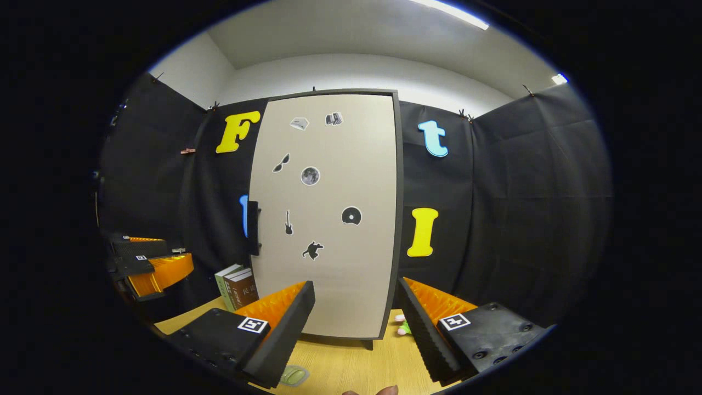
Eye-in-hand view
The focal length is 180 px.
Seen from the camera, point (x=491, y=222) lies further off than the door at (x=329, y=219) by about 35.4 cm.
Point (x=228, y=280) is at a depth of 42.8 cm.
Behind point (x=371, y=289), at a greater camera distance, sits point (x=399, y=77), by 58.4 cm.
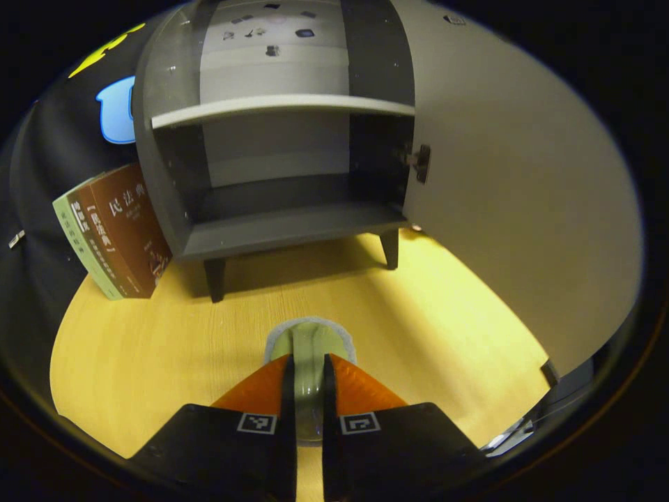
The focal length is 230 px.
Point (x=262, y=175) is at a depth of 49.8 cm.
Behind point (x=428, y=206), at a greater camera distance, sits point (x=348, y=298), by 8.3 cm.
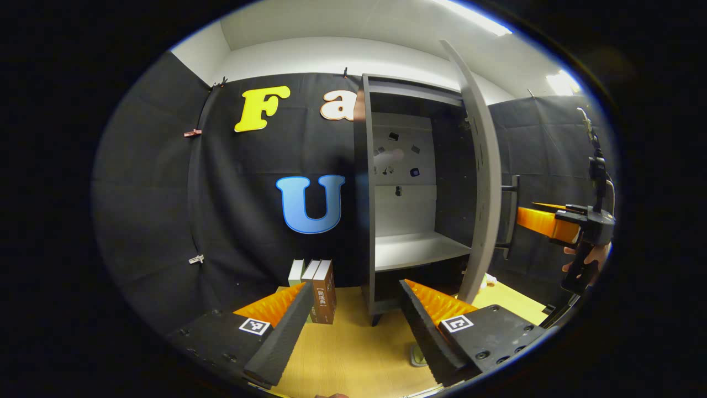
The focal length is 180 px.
Point (x=255, y=158) is at a depth of 72.5 cm.
Behind the grey cabinet at (x=367, y=193), at a greater camera distance, sits point (x=209, y=219), by 20.6 cm.
